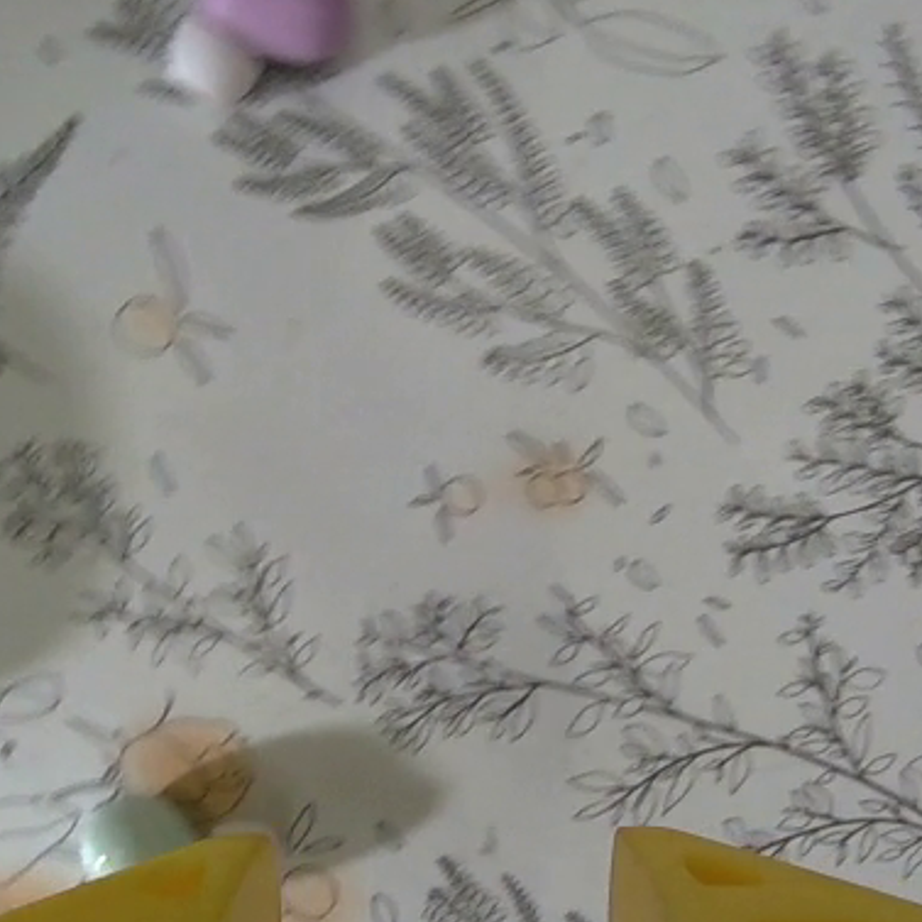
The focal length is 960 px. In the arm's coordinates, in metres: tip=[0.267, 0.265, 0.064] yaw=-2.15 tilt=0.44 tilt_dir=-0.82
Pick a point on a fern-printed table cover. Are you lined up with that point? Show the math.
Fern-printed table cover: at (641, 397)
Where the gripper would land: (404, 746)
Offset right in the image ~ 0.038 m
Offset up in the image ~ 0.052 m
Image right, in the arm's axes = (cos(yaw), sin(yaw)) = (cos(-2.15), sin(-2.15)) = (-0.547, -0.837)
Image up, in the arm's axes = (-sin(yaw), cos(yaw)) = (0.837, -0.547)
Move = offset right * image right + offset up * image up = 0.038 * (-0.547, -0.837) + 0.052 * (0.837, -0.547) = (0.023, -0.060) m
Target = tip + move = (0.267, 0.265) + (0.023, -0.060) = (0.290, 0.205) m
Distance to move = sqrt(0.023**2 + (-0.060)**2) = 0.064 m
Lined up (within 0.02 m)? 0.064 >= 0.02, so no
